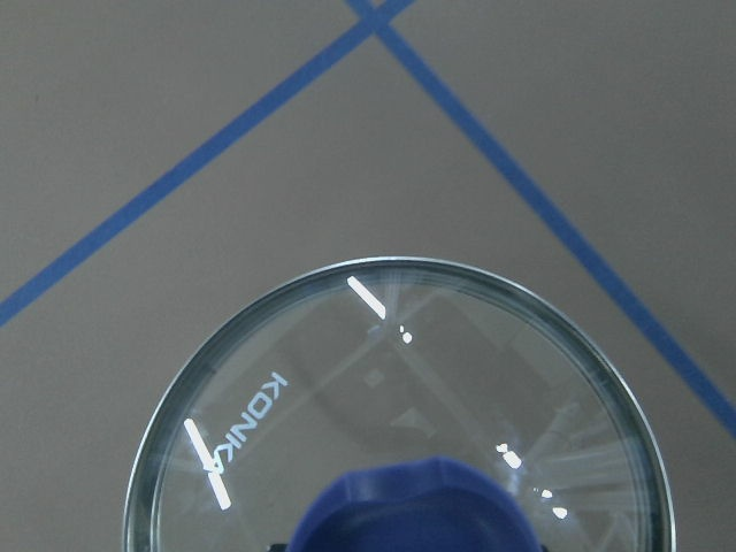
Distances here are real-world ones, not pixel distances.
distance between point 28,419 and point 137,262 ... 9.9 centimeters
point 722,319 observed depth ... 26.8 centimeters
point 28,419 z distance from camera ... 27.7 centimeters
